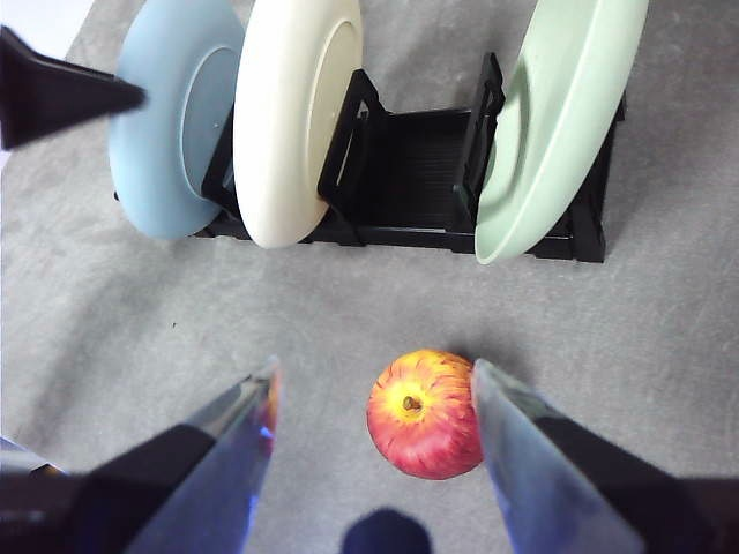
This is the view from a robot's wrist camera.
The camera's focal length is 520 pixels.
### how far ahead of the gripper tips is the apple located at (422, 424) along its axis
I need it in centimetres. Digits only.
11.3

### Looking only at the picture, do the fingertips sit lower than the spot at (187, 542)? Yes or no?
No

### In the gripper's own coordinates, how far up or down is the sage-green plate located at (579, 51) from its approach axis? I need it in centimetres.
up by 8.0

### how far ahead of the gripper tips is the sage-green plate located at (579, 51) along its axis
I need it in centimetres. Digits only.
9.1

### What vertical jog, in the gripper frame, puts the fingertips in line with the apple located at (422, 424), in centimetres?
down by 10.0

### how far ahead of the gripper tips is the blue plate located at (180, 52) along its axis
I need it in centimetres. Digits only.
26.3

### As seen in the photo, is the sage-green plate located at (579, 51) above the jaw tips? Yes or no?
Yes

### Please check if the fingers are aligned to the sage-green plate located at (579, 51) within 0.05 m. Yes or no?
No

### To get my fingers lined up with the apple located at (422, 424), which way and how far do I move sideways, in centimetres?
right by 2.3

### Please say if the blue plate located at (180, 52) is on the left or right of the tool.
left

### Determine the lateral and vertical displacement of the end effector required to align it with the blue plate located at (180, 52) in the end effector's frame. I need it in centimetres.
left by 13.1 / up by 8.5

